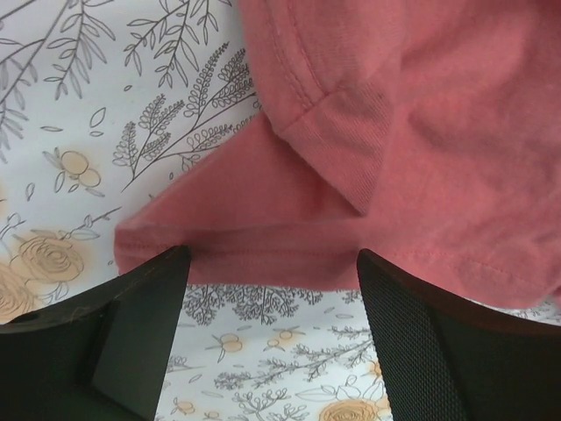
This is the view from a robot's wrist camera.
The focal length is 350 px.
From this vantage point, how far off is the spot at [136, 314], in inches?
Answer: 3.8 in or so.
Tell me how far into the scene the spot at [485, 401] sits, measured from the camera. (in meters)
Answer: I'd estimate 0.062 m.
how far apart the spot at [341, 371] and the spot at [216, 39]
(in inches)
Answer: They're about 7.3 in apart.
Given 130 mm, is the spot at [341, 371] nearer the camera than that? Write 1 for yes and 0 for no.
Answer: 0
